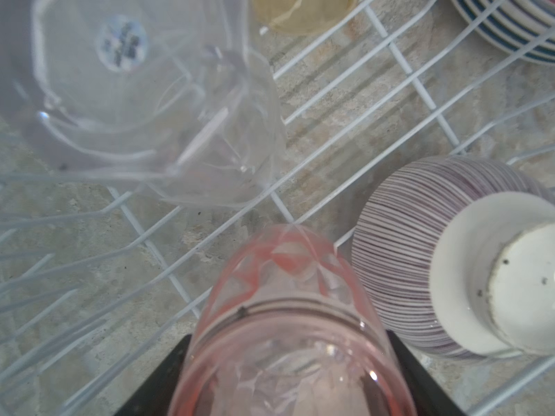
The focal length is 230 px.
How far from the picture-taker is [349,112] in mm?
167

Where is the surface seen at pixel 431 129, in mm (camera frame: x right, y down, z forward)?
(111, -53, 165)

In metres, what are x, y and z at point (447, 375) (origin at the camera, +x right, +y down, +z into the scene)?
(0.128, 0.118, 0.169)

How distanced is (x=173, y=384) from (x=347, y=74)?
187 millimetres

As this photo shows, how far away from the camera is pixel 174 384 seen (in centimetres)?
7.1

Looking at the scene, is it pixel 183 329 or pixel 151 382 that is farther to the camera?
pixel 183 329

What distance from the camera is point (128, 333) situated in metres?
0.176

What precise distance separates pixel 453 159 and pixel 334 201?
0.240 ft

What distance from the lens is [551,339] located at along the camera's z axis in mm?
87

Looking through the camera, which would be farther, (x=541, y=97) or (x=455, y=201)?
(x=541, y=97)

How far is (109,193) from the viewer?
17.5 centimetres

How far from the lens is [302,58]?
0.168 metres

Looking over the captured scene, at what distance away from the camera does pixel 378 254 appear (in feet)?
0.391

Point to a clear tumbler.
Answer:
[143, 101]

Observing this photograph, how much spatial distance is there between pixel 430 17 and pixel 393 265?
16.8 centimetres

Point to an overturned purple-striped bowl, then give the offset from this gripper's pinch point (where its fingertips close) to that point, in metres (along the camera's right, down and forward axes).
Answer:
(460, 259), offset (0.075, -0.033, 0.001)

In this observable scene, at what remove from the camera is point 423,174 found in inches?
4.69

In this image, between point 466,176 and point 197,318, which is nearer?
point 466,176

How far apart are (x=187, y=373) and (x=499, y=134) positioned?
0.749 ft

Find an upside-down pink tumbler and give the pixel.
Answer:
[287,324]
